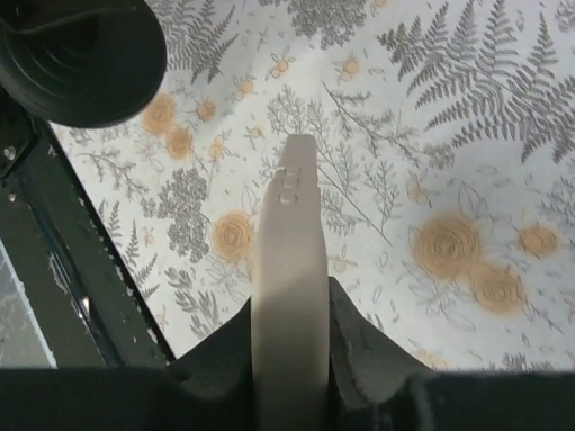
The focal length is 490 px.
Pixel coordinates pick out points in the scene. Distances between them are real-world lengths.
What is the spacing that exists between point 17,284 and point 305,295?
0.539 meters

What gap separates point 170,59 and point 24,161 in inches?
8.67

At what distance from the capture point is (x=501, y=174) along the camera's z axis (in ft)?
1.019

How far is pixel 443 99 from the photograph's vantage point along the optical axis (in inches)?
13.16

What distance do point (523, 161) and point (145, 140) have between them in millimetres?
329

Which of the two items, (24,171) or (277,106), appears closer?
(277,106)

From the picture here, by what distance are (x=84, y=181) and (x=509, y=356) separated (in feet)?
1.369

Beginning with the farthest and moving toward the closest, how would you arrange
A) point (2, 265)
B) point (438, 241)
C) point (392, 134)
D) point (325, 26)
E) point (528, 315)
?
point (2, 265), point (325, 26), point (392, 134), point (438, 241), point (528, 315)

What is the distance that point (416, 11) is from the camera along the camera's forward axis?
0.351m

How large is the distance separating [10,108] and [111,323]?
0.287 metres

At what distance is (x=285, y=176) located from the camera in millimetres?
123

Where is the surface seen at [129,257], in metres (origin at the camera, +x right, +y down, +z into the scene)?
(-0.147, 0.039, 0.458)

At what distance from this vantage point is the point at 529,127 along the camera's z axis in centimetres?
30.5

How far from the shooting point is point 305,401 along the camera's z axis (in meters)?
0.078

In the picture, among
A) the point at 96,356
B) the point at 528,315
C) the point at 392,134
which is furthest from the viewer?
the point at 96,356

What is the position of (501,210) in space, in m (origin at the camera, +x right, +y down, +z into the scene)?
(0.138, -0.003, 0.308)

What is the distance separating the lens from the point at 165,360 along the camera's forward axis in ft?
1.387

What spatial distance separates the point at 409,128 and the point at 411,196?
0.048 m

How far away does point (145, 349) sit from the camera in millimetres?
435

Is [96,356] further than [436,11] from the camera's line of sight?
Yes

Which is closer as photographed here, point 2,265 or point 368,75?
point 368,75

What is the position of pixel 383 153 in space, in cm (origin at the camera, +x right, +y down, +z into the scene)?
(6.9, -4.5, 35.1)

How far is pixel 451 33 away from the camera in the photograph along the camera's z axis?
337mm
